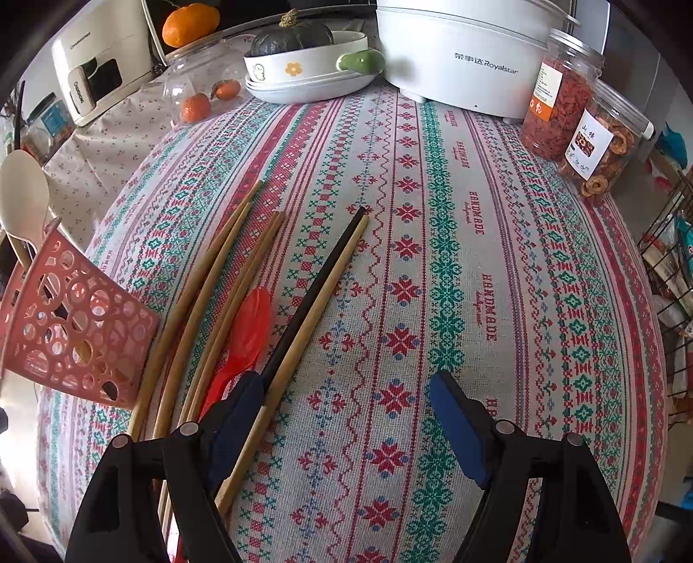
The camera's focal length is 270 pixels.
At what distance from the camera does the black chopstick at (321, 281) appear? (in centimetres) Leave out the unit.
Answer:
14.3
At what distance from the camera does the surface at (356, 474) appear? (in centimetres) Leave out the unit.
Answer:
10.2
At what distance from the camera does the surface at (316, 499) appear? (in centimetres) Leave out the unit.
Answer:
9.8
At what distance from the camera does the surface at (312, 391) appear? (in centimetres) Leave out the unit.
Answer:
12.0
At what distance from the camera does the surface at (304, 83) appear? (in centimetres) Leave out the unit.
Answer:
20.4
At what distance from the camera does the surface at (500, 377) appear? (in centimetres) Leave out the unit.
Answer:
11.5
